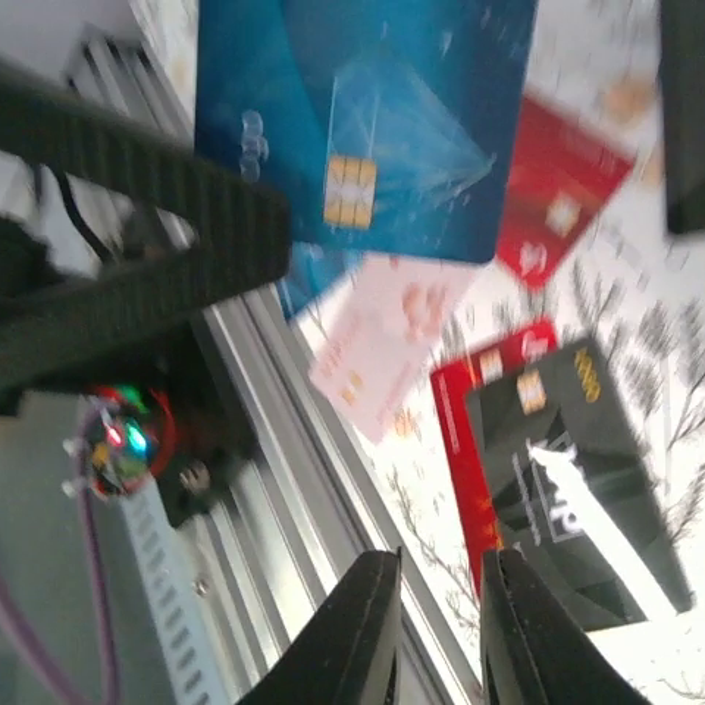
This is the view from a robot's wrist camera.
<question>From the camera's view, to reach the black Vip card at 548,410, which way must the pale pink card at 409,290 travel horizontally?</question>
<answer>right</answer>
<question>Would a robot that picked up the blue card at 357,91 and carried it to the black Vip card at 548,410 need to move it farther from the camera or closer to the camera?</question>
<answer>farther</answer>
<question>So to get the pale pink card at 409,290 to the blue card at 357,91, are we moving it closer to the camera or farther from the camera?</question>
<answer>closer</answer>
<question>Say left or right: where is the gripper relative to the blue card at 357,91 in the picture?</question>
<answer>right</answer>
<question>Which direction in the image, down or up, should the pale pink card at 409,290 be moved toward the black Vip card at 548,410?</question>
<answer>down</answer>
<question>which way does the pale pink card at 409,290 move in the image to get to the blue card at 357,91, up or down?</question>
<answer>up</answer>
